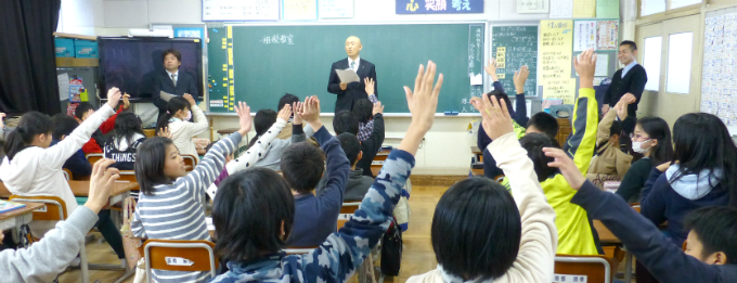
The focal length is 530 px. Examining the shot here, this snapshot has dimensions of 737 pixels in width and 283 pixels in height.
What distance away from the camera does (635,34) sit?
577 cm

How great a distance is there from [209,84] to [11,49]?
1.96 m

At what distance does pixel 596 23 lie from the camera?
18.8 feet

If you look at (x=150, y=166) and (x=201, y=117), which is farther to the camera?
(x=201, y=117)

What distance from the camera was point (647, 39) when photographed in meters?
5.57

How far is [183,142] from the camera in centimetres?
439

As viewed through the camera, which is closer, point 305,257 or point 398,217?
point 305,257

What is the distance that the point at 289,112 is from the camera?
234 cm

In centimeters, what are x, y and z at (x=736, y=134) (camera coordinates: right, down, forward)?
(263, -5, 382)

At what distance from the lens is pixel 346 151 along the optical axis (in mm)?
2910

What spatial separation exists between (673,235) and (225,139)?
187 centimetres

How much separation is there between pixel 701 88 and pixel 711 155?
9.22 ft

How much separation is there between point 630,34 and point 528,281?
5522mm

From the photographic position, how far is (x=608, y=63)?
5.81 metres

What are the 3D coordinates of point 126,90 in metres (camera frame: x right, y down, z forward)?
(-2.71, -0.57, 5.98)

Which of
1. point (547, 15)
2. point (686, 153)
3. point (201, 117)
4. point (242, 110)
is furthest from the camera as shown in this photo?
point (547, 15)

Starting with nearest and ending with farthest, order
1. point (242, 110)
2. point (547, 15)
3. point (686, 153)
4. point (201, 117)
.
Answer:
point (686, 153) → point (242, 110) → point (201, 117) → point (547, 15)

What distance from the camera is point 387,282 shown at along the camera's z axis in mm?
3398

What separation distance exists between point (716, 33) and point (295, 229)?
12.3ft

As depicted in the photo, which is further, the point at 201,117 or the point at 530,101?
the point at 530,101

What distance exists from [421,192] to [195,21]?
3247 millimetres

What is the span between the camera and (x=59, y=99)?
5.48 meters

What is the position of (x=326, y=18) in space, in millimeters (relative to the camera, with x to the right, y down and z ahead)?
(-469, -1377, 6008)
